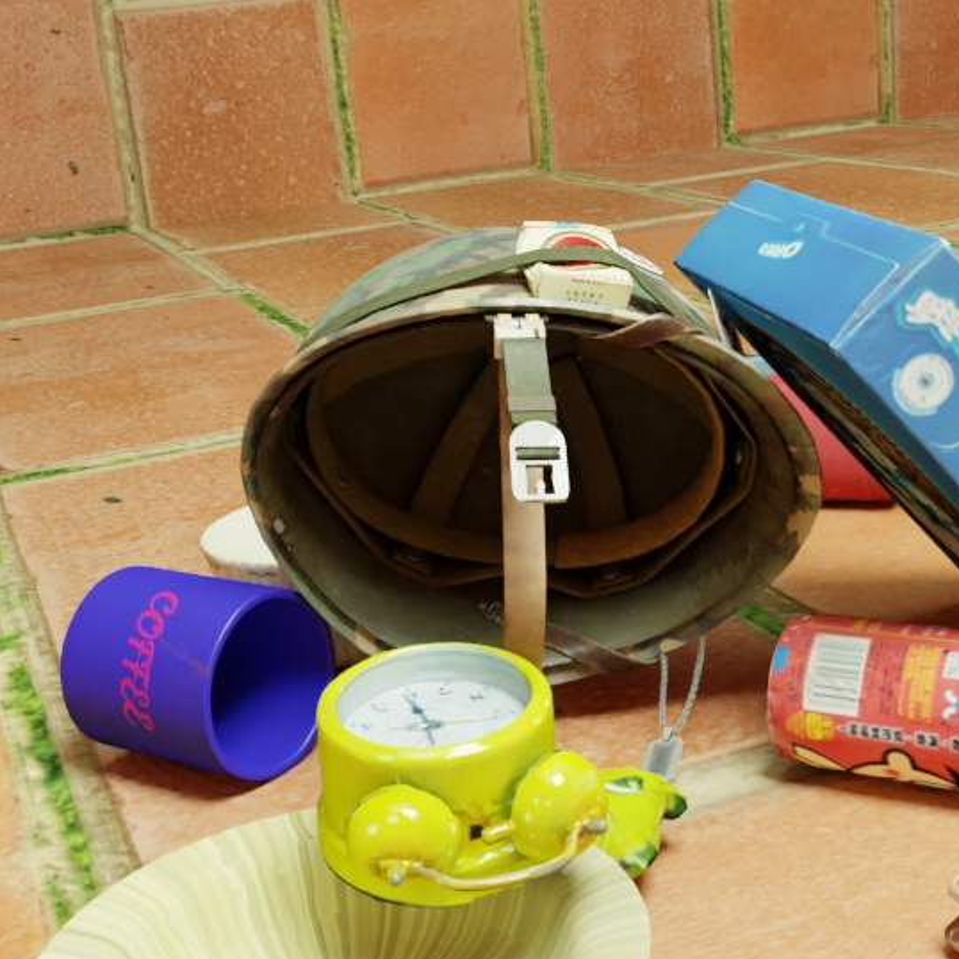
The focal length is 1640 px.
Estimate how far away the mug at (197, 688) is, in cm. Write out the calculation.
Endpoints: (65, 631), (320, 696)
Physical size ≈ 11.3 cm
Size in pixels = sqrt((320 - 65)^2 + (696 - 631)^2) = 263 px
Depth = focal length * physical size / size in pixels = 1640 * 11.3 / 263 = 70.5 cm
